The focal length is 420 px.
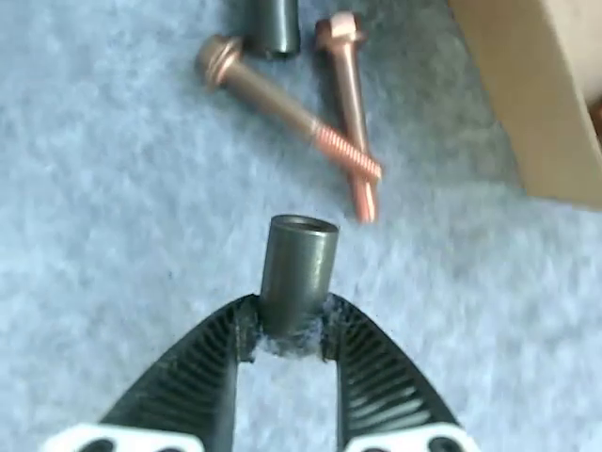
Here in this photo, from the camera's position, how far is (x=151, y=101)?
0.152 meters

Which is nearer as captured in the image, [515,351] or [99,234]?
[99,234]

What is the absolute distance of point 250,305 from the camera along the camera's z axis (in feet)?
0.377

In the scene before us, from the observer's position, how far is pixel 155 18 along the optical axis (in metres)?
0.147

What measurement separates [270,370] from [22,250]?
0.106m

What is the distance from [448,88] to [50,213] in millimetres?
155

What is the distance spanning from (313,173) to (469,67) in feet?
0.227

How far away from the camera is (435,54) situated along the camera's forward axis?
155 mm

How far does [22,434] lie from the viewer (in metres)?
0.175

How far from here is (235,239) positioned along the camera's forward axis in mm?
165

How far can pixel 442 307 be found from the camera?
0.175 metres

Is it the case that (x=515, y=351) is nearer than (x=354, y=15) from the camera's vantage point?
No

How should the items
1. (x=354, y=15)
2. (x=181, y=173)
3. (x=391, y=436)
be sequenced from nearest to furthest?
(x=391, y=436) → (x=354, y=15) → (x=181, y=173)

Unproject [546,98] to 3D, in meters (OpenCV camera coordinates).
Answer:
(0.069, -0.038, 0.126)

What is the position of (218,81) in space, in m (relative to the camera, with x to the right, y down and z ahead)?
(-0.031, -0.048, 0.142)

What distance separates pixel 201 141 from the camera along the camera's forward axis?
156 millimetres

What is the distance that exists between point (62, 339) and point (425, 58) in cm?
17.6

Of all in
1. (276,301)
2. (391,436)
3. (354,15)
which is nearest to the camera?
(391,436)

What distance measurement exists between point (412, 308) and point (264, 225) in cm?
6.9

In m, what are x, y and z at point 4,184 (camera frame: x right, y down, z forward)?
(-0.113, -0.015, 0.155)

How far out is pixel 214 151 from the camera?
15.7cm

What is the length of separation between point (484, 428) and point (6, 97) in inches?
9.11

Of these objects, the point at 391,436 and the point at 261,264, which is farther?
the point at 261,264
